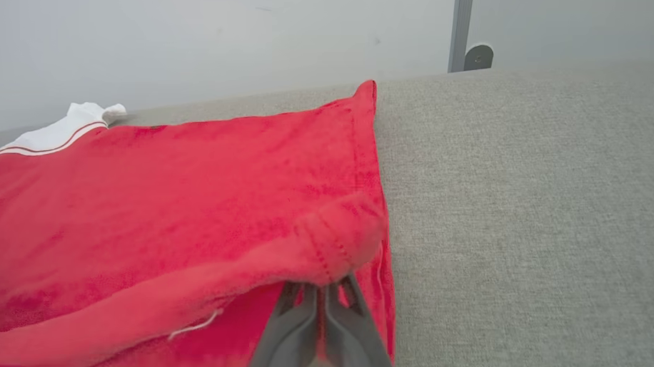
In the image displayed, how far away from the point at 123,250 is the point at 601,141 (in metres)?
0.351

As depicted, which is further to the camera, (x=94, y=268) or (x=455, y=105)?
(x=455, y=105)

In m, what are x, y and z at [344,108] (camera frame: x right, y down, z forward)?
(0.015, -0.064, 0.311)

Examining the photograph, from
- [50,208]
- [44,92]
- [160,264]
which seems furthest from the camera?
[44,92]

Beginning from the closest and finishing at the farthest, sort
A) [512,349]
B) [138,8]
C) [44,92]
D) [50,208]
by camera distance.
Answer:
[512,349] < [50,208] < [138,8] < [44,92]

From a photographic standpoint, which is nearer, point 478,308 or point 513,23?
point 478,308

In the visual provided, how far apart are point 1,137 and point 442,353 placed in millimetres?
568

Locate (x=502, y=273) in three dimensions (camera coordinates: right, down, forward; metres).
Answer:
(0.100, 0.051, 0.202)

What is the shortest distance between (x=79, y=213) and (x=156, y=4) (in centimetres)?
35.5

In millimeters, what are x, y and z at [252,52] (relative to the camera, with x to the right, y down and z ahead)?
(-113, -199, 543)

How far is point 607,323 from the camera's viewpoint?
0.178 m

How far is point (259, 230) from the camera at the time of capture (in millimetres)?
231

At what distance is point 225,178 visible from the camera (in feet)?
0.905

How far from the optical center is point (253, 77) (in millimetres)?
575

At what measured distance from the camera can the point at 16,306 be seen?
0.220m

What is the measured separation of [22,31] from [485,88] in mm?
666

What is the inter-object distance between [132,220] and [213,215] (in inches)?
2.56

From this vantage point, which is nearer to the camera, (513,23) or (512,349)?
(512,349)

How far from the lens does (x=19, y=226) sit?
276 millimetres

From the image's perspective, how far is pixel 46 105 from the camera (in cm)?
63.6

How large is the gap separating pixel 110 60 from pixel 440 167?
55.6 centimetres

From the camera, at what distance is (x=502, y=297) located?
19.3cm

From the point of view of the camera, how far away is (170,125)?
0.364 metres
